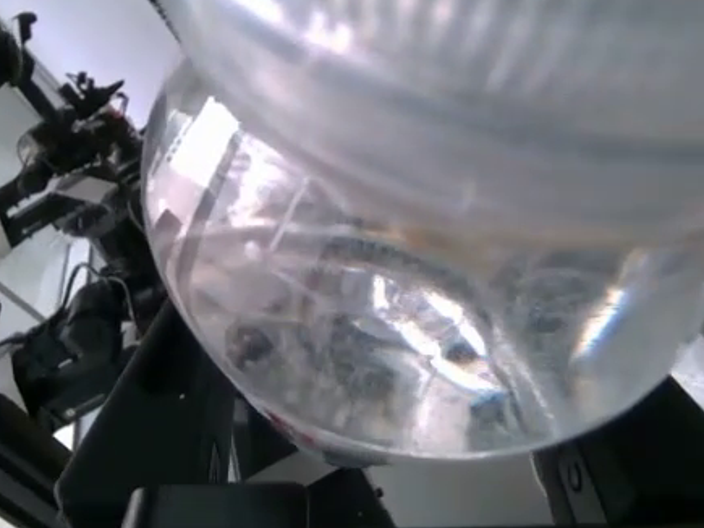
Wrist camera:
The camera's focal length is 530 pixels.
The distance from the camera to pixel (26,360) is 548 millimeters.
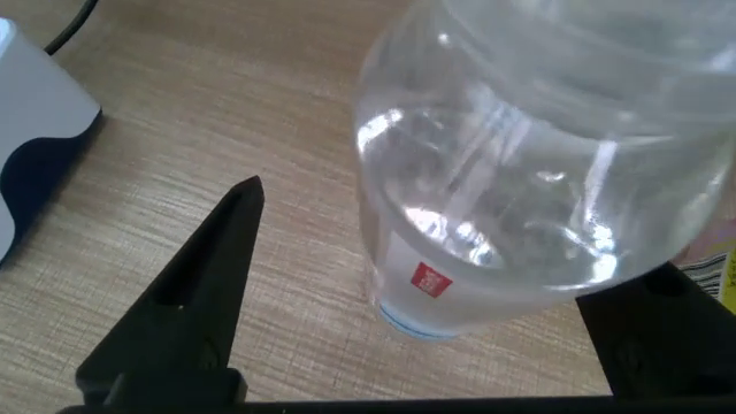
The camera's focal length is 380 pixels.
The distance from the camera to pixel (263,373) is 181 millimeters.
